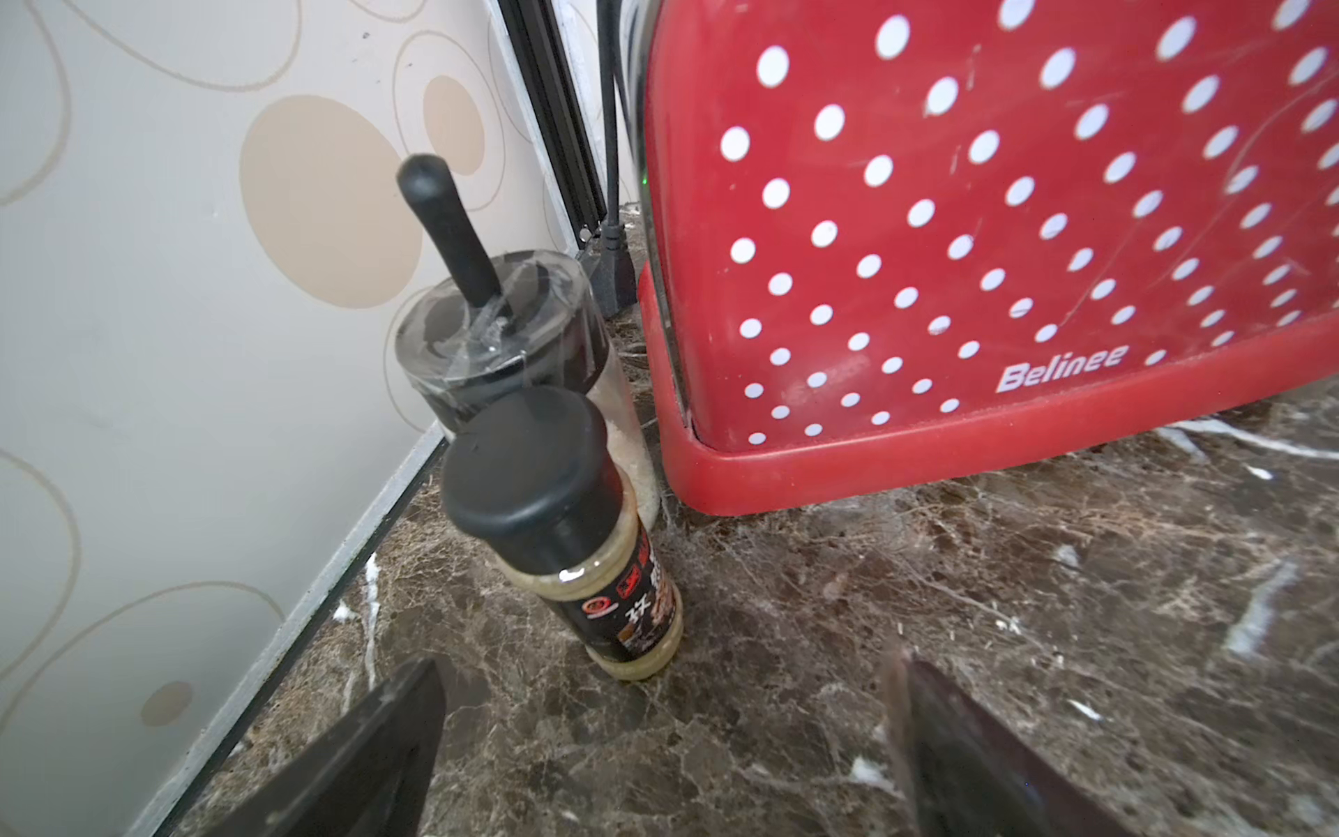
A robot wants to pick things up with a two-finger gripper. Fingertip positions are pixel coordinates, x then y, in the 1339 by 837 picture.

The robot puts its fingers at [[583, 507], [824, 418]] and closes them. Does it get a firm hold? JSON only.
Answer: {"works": false, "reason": "finger_hits_object"}

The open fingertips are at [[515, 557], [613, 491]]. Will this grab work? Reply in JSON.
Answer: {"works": false, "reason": "too_narrow"}

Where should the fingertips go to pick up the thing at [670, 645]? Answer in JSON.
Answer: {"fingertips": [[458, 599], [659, 456]]}

